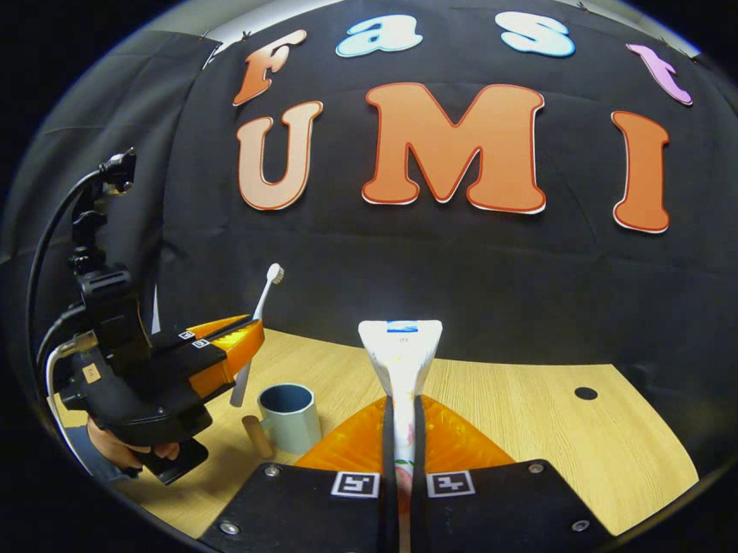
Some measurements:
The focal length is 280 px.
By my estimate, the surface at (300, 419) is 11.5 inches from the camera.
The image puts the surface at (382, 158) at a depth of 20.2 inches.
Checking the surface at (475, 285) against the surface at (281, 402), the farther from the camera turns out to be the surface at (475, 285).
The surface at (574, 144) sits 14.3 inches from the camera.
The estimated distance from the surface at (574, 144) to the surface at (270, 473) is 23.5 inches.
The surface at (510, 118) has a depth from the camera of 15.5 inches.
